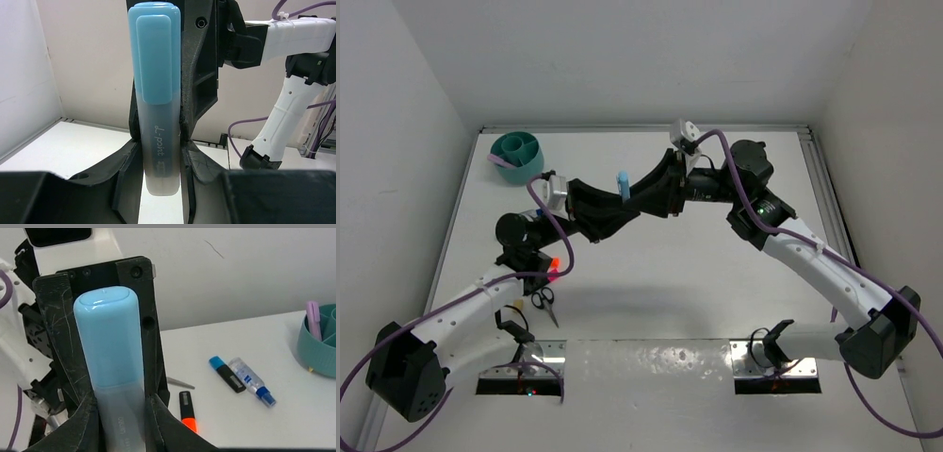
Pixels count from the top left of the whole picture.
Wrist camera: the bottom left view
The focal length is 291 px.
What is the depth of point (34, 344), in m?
0.334
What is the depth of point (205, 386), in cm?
63.4
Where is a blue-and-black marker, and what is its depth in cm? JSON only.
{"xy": [226, 372], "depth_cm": 63.1}
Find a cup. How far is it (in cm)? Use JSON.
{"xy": [333, 342], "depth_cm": 55.7}
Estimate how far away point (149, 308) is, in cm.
18.6
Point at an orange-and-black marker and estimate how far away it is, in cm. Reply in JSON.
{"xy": [187, 411], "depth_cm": 58.2}
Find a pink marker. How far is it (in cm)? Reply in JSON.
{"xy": [314, 320], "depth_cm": 58.5}
